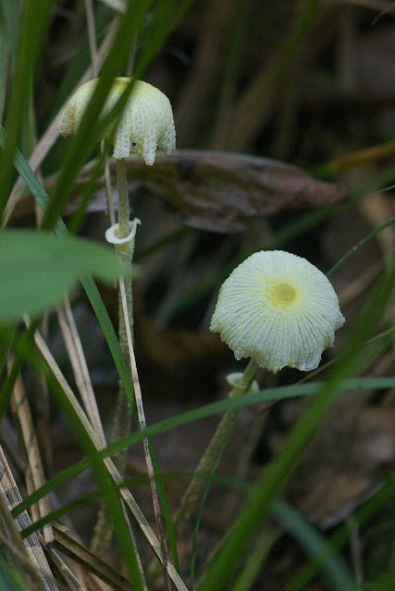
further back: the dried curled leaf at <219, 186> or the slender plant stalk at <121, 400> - the dried curled leaf
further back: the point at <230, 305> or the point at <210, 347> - the point at <210, 347>
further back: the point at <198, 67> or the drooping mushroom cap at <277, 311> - the point at <198, 67>
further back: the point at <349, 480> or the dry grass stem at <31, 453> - the point at <349, 480>
